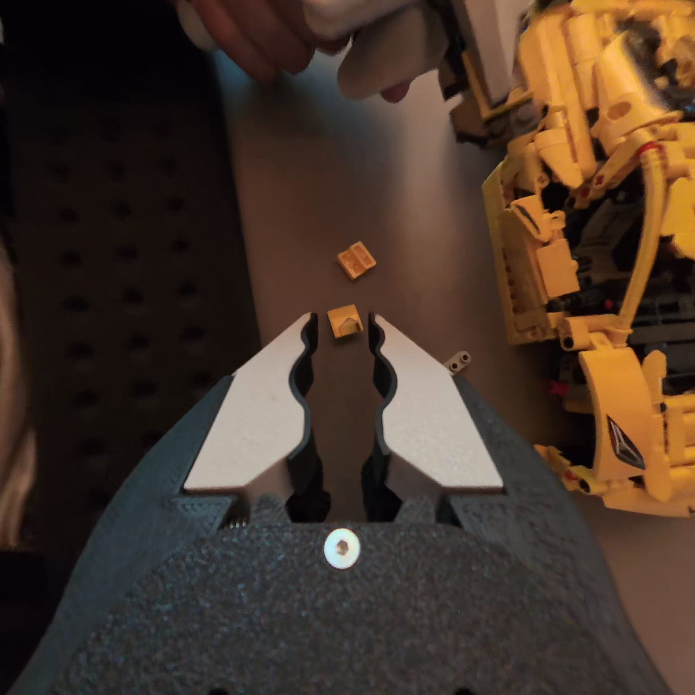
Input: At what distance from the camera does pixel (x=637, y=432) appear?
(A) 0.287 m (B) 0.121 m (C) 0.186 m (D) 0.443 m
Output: (B)
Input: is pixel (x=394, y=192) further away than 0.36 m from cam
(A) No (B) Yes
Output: (A)
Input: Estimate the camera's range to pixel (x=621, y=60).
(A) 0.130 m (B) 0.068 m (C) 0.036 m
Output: (A)
